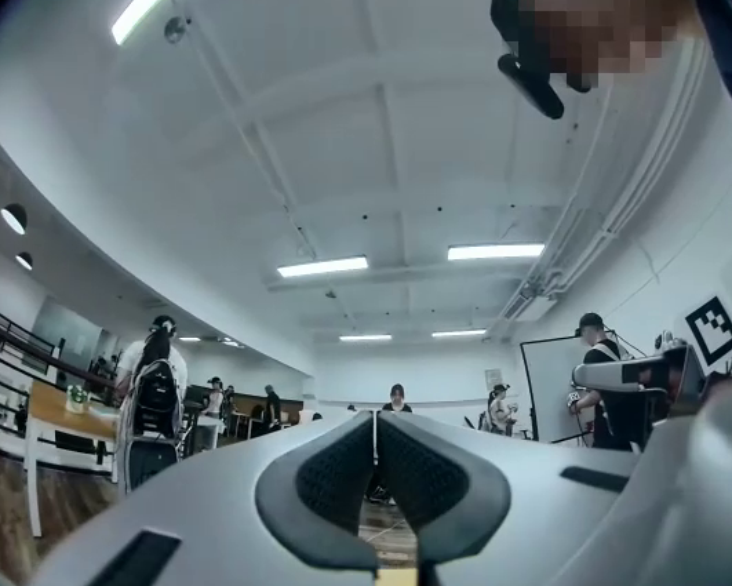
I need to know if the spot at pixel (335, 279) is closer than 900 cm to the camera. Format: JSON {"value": true}
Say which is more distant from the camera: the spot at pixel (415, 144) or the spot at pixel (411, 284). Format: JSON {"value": "spot at pixel (411, 284)"}
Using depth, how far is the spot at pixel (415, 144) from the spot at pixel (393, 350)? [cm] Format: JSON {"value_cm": 512}
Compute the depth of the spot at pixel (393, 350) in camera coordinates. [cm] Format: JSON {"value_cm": 593}
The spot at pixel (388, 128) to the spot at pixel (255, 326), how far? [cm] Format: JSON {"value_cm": 398}
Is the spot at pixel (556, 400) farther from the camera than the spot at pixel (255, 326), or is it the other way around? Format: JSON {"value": "spot at pixel (255, 326)"}
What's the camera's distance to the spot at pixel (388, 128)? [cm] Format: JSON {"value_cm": 209}
